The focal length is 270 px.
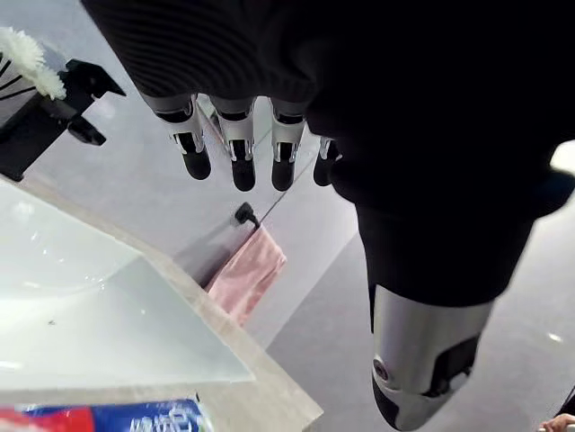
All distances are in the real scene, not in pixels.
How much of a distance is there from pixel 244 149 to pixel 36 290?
13.51 inches

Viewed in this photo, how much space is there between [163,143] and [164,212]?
0.539ft

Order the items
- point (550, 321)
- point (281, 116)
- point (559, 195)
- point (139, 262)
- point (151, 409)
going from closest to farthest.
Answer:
point (559, 195)
point (281, 116)
point (151, 409)
point (139, 262)
point (550, 321)

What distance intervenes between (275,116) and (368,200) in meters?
0.108

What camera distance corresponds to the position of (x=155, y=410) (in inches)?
9.02

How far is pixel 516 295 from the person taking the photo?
1057 mm

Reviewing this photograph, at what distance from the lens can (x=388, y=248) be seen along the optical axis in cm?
6.6

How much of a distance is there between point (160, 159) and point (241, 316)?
677mm

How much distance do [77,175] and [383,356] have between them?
1.975ft

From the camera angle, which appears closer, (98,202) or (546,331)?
(98,202)

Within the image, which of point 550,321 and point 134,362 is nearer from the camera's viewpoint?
point 134,362

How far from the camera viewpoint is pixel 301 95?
0.245ft

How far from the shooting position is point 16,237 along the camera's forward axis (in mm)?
298

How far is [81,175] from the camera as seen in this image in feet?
1.641

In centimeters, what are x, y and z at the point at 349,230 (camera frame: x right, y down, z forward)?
(29.1, 2.8, 142.0)

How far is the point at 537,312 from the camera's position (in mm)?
1029

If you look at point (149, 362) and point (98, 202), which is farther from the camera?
point (98, 202)

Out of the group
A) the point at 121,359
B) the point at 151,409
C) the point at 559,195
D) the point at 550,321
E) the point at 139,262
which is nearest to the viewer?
the point at 559,195

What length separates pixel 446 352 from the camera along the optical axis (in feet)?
0.245

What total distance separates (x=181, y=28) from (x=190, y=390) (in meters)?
0.346

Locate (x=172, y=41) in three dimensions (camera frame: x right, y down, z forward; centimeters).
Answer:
(-3.1, -4.7, 7.0)

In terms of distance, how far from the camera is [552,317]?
3.316 feet

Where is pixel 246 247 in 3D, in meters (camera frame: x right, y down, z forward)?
(-0.153, 0.069, 0.873)
